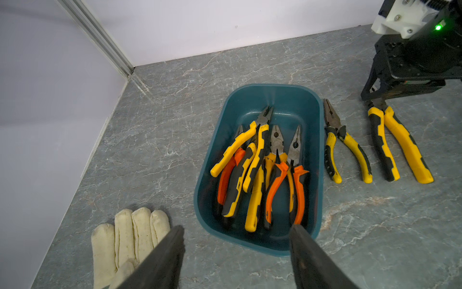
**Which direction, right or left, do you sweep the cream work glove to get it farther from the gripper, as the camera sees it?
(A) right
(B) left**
(B)

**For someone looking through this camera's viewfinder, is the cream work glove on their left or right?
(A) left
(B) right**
(A)

